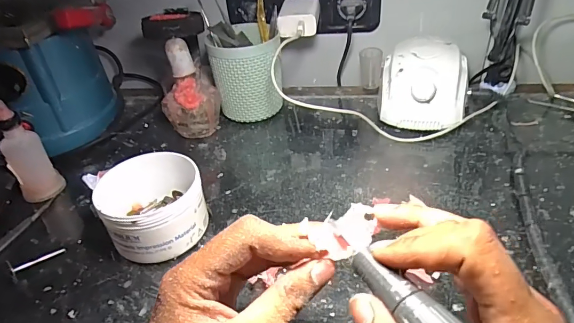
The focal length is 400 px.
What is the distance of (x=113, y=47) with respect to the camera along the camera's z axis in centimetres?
64.2

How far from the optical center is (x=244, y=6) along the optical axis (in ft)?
1.873

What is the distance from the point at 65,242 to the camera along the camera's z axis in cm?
37.9

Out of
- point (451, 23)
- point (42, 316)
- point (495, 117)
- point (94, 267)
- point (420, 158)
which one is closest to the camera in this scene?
point (42, 316)

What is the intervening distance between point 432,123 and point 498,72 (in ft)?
0.511

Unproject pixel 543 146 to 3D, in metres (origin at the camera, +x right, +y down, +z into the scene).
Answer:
(0.294, -0.017, 0.455)

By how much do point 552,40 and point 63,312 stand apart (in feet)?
2.215

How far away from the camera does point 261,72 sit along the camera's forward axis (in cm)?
49.8

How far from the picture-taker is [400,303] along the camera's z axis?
0.571 feet

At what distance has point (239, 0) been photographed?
1.878 feet

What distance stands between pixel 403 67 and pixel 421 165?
0.129m

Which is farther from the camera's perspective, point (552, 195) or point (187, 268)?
point (552, 195)

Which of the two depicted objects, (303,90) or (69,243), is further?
(303,90)

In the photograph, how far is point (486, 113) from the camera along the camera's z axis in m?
0.512

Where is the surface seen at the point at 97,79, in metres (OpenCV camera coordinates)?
(-0.250, -0.109, 0.524)

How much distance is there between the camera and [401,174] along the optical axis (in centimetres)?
43.4

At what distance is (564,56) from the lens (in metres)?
0.563

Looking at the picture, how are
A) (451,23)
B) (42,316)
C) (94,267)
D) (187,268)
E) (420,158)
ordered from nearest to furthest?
(187,268)
(42,316)
(94,267)
(420,158)
(451,23)

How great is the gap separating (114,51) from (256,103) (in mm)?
283

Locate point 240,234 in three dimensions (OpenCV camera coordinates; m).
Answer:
(-0.024, 0.037, 0.201)

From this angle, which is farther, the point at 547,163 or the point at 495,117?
the point at 495,117

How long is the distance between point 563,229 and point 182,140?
424 millimetres

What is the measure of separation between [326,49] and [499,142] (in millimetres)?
275
